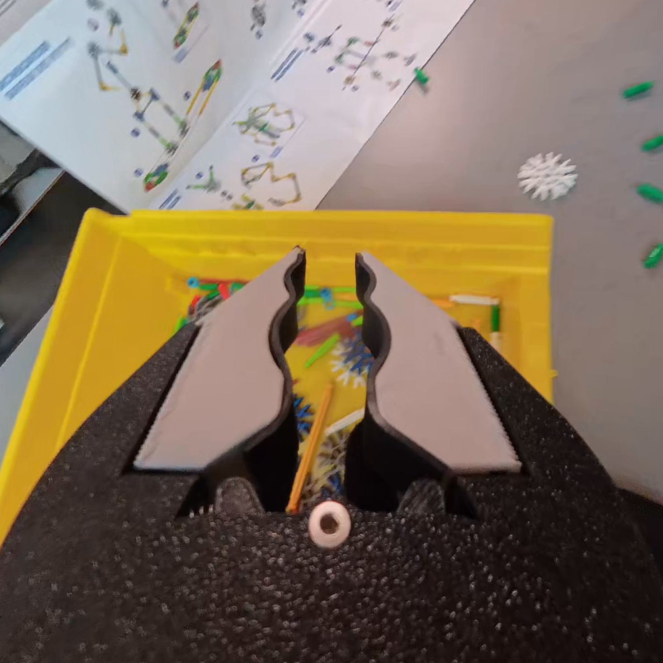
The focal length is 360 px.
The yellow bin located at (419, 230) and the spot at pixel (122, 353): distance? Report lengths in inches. 9.0
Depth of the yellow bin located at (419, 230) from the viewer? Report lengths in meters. 0.194
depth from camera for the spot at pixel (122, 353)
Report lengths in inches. 10.8
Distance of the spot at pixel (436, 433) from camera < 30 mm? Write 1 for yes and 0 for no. 0
